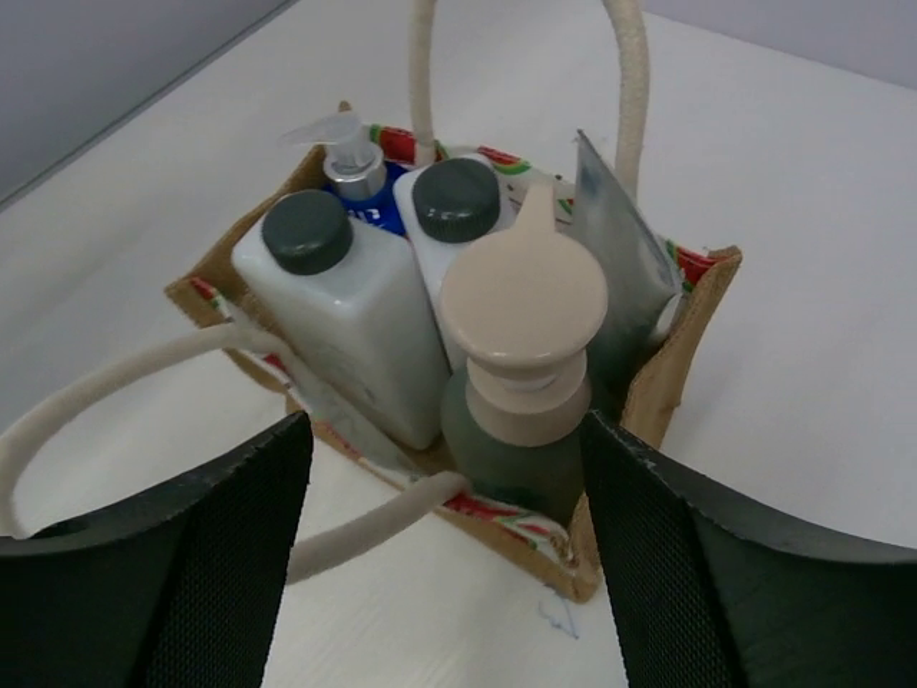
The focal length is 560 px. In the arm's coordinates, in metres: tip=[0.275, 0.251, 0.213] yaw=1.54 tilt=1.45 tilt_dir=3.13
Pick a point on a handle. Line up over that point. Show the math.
Handle: at (628, 118)
Spot straight below the gripper: (466, 497)
Error right in the image: about 0.066 m
Error up in the image: about 0.112 m
Image right, in the arm's axes = (cos(yaw), sin(yaw)) = (cos(1.54), sin(1.54)) = (0.031, 1.000)
Image up, in the arm's axes = (-sin(yaw), cos(yaw)) = (-1.000, 0.031)
Move = error right * image right + error up * image up = 0.066 * (0.031, 1.000) + 0.112 * (-1.000, 0.031) = (-0.110, 0.069) m
New position = tip + move = (0.275, 0.251) + (-0.110, 0.069) = (0.165, 0.320) m
Length of the move = sqrt((-0.110)^2 + 0.069^2) = 0.130 m
Lined up before moving (within 0.02 m)? 0.130 >= 0.02, so no
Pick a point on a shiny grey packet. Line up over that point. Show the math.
Shiny grey packet: at (609, 225)
Spot straight below the gripper: (466, 497)
Error right in the image: about 0.057 m
Error up in the image: about 0.082 m
Image right, in the arm's axes = (cos(yaw), sin(yaw)) = (cos(1.54), sin(1.54)) = (0.031, 1.000)
Image up, in the arm's axes = (-sin(yaw), cos(yaw)) = (-1.000, 0.031)
Move = error right * image right + error up * image up = 0.057 * (0.031, 1.000) + 0.082 * (-1.000, 0.031) = (-0.080, 0.060) m
New position = tip + move = (0.275, 0.251) + (-0.080, 0.060) = (0.195, 0.311) m
Length of the move = sqrt((-0.080)^2 + 0.060^2) = 0.100 m
Lined up before moving (within 0.02 m)? 0.100 >= 0.02, so no
